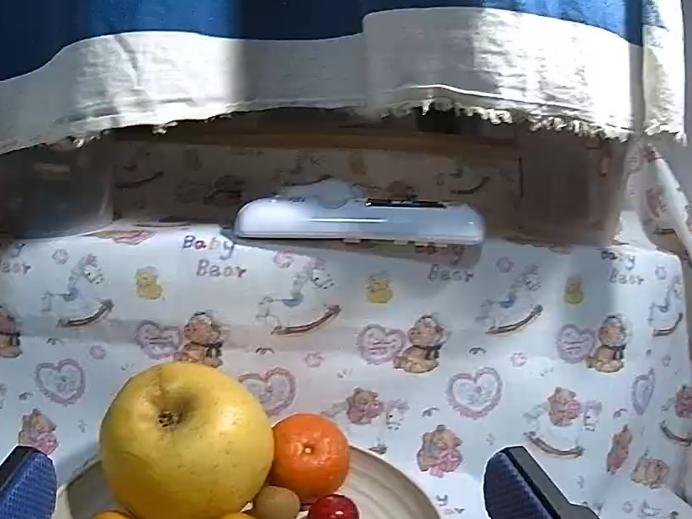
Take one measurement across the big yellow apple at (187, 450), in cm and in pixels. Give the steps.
True size ≈ 8.0 cm
Opposite edges: (112, 400), (254, 494)
Size in the image = sqrt((254 - 112)^2 + (494 - 400)^2) = 170 px
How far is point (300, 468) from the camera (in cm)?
26.1
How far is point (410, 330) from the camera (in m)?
0.297
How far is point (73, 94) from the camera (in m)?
0.216
